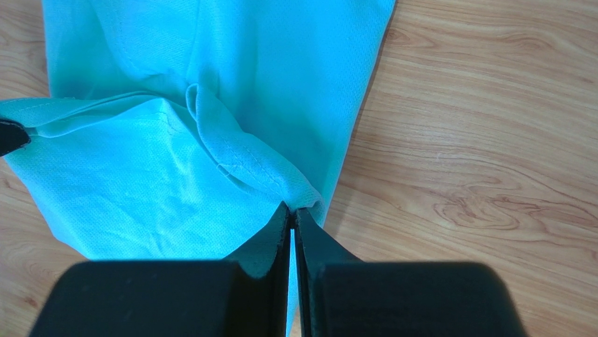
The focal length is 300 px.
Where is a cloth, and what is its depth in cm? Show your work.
Position in the image: (189, 129)
Opposite edges: (26, 129), (351, 129)
Apparent span = 351 - 26 = 325 px
Physical span ≈ 19.3 cm
Distance = focal length · physical span / apparent span = 300 · 19.3 / 325 = 17.8 cm
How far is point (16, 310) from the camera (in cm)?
33.3
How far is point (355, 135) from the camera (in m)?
0.176
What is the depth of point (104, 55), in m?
0.191
